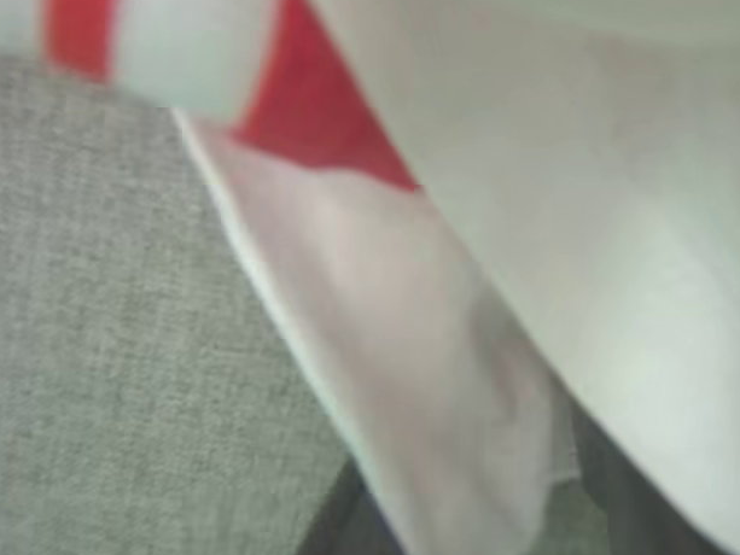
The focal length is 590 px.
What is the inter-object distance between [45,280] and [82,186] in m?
0.016

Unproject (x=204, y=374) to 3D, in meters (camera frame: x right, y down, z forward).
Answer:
(-0.025, 0.015, 0.098)

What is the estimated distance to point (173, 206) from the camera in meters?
0.097

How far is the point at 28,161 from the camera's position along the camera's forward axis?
0.335ft

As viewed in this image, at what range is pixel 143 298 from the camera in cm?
9.9

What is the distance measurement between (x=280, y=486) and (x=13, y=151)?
0.067 m

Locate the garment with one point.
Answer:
[683, 239]

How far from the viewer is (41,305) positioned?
0.337 ft

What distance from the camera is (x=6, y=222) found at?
103mm

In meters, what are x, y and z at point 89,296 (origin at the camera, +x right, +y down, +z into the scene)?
(-0.043, 0.003, 0.101)

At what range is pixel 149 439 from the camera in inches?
3.94

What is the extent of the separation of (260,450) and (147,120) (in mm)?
53

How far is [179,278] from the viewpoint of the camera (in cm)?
9.8

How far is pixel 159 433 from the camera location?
0.327 ft

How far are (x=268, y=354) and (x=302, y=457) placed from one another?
0.017 meters
